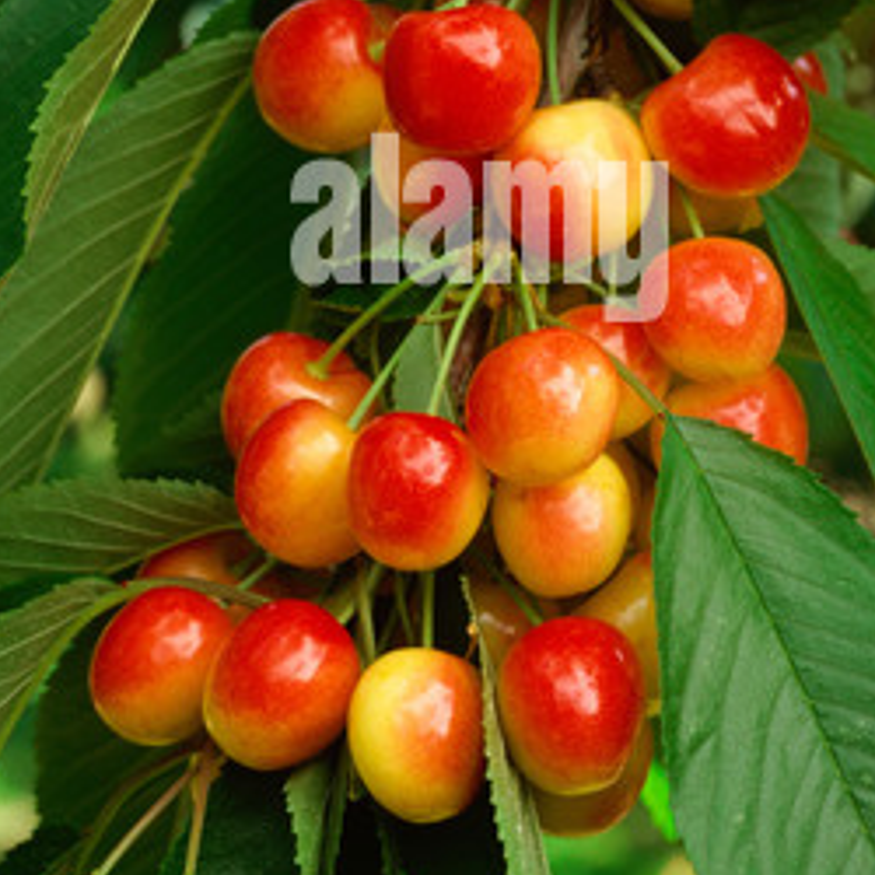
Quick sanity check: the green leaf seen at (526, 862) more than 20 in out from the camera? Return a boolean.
false

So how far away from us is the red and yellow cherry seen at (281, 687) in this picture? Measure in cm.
Maybe 35.6 cm.

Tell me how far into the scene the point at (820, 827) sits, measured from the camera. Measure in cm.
The depth is 33.9 cm.

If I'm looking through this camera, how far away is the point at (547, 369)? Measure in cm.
35.8 cm, roughly.

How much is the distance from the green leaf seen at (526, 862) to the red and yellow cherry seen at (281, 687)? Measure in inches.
Just about 1.6 in.

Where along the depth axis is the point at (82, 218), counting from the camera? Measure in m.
It's 0.416 m away.

